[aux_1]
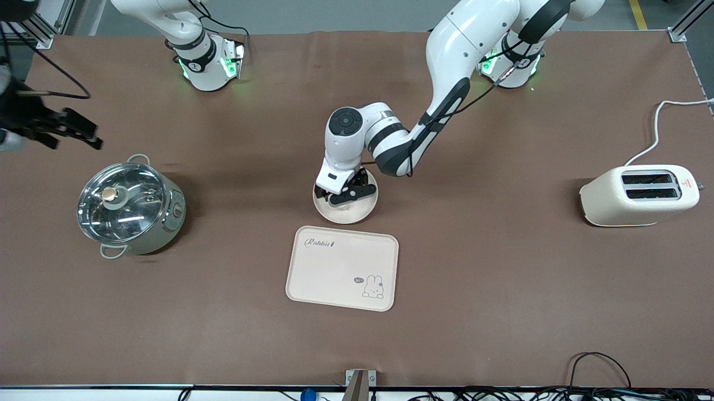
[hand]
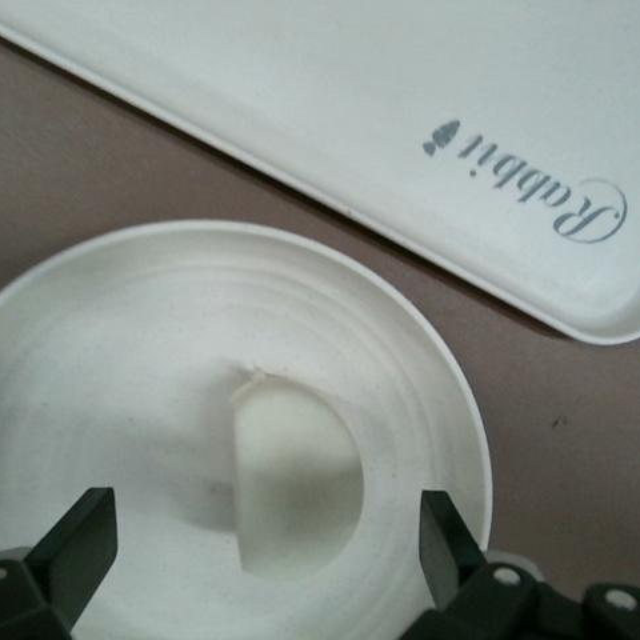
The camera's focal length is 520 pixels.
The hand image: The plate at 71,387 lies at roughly 17.7 cm from the camera.
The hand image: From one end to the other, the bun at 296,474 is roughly 6.6 cm.
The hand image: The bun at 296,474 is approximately 4.5 cm in width.
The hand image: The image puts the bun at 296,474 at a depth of 17.1 cm.
